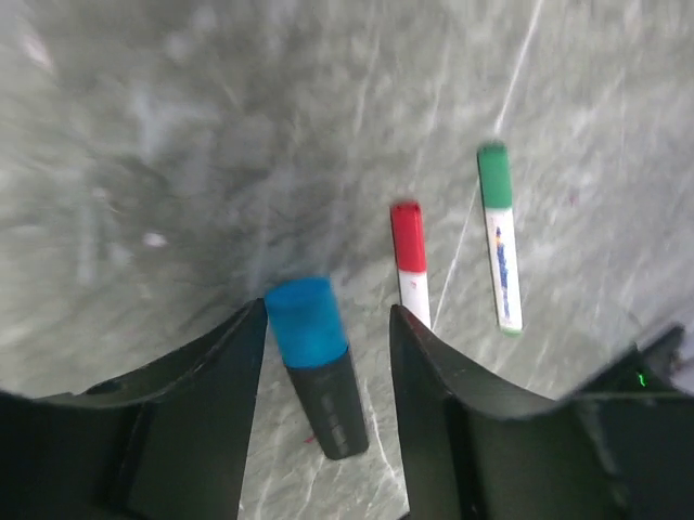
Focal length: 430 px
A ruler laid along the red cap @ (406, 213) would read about 3.1 centimeters.
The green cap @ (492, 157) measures 1.2 centimeters across.
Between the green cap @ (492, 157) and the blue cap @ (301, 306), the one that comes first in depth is the blue cap.
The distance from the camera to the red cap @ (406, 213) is 17.3 centimeters.
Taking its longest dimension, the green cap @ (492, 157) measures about 3.0 centimeters.
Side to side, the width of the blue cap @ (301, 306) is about 2.6 centimeters.
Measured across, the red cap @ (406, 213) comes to 1.2 centimeters.
